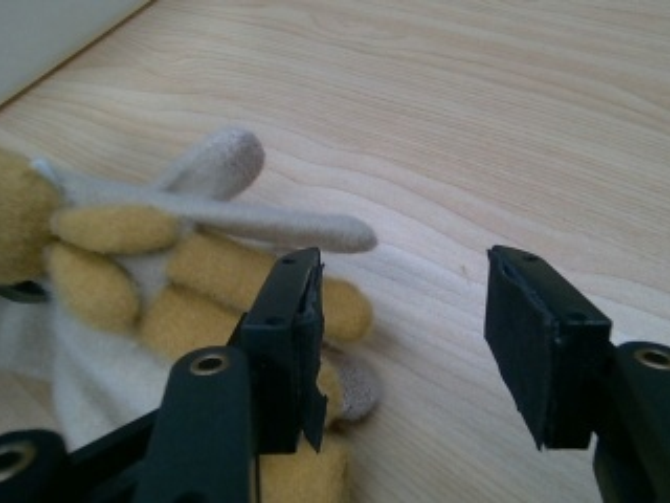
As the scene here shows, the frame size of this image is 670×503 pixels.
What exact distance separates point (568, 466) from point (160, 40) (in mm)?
362

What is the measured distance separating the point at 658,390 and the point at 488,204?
0.15 m

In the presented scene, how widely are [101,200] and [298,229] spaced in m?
0.06

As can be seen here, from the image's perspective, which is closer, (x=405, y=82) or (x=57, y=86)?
(x=405, y=82)

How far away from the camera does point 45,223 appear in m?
0.12

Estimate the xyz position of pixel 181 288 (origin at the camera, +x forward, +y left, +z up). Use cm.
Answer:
(13.1, 4.3, -1.0)

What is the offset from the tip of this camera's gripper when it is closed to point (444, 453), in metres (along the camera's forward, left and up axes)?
(0.039, -0.020, -0.060)

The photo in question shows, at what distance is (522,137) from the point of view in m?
0.22

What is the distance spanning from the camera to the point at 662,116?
0.21m

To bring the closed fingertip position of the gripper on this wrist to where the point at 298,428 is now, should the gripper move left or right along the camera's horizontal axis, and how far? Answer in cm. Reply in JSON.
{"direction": "left", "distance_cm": 2.3}

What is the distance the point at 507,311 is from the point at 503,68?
8.14 inches

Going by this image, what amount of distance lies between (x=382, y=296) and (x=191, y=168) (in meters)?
0.09

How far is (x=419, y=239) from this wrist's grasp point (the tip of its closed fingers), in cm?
9.0

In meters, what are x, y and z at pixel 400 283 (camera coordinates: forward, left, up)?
(0.189, -0.028, -0.014)

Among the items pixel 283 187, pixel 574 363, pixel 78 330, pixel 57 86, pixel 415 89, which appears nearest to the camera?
pixel 574 363

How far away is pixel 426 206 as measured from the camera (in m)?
0.21

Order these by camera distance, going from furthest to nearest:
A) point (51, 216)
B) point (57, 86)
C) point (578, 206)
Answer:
point (57, 86) > point (578, 206) > point (51, 216)

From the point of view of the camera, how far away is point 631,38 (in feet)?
0.79

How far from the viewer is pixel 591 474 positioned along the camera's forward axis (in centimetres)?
13.8

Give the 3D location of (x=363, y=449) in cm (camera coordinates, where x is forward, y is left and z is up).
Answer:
(15.7, -1.0, -6.9)

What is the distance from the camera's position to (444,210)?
0.671 feet

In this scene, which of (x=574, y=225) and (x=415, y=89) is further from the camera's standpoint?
(x=415, y=89)

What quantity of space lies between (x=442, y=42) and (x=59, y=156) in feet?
0.80

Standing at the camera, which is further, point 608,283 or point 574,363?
point 608,283

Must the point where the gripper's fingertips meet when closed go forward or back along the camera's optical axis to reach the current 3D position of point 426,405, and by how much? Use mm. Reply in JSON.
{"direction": "forward", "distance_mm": 49}

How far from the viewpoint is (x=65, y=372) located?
5.98 inches

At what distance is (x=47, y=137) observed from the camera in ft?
0.99
